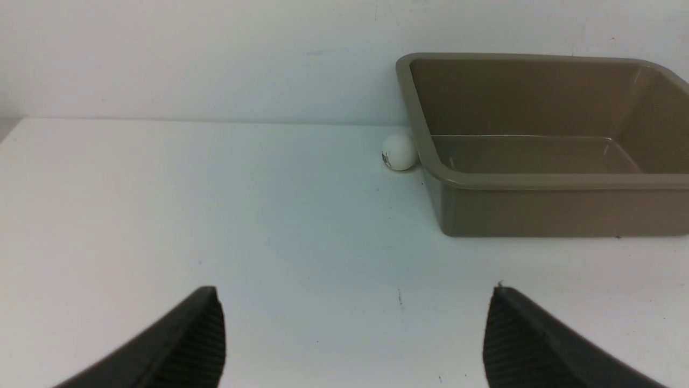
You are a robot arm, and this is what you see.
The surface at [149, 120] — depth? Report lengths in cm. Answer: 57.5cm
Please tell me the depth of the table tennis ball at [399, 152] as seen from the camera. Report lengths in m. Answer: 0.507m
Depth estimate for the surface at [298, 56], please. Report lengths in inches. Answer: 21.0in
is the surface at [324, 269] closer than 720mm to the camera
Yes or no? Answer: Yes
